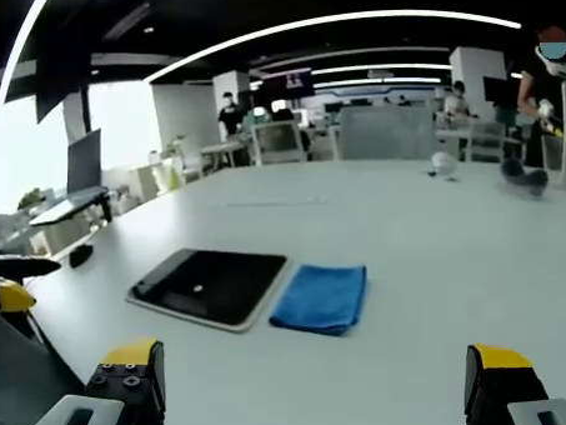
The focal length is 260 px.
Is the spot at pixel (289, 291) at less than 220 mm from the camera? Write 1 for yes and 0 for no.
0
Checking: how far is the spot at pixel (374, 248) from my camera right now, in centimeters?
39.2 cm.
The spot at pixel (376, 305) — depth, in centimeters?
27.1 cm.
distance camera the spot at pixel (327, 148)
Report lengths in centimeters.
264.8 cm.
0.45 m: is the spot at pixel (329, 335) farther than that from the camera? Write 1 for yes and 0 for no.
0
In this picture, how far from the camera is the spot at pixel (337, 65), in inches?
222.7 in.
